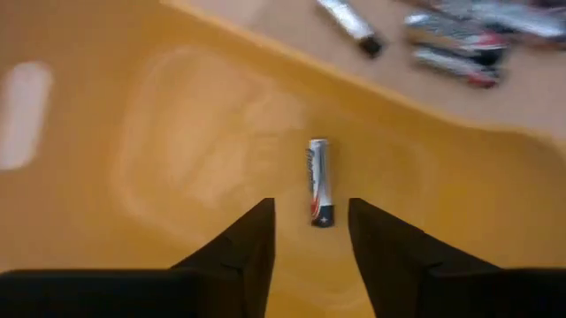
Determine whether the point at x=362, y=36 is positioned farther from the camera than the point at x=112, y=199.
No

Which is further into the scene, the point at x=130, y=128 or the point at x=401, y=268?
point at x=130, y=128

The point at x=128, y=32 from the point at x=348, y=134, distance in mm? Number only.
139

need distance the point at x=130, y=128 to the point at x=362, y=36
Measure in mm. Number only.
143

For this image, determine the depth of the point at x=358, y=106. Measure in mm. Number only.
153

Range to the point at x=128, y=32 in mm? Number only.
164

How far off is the point at x=348, y=134 from whoever took this picture in mm? Number only.
156

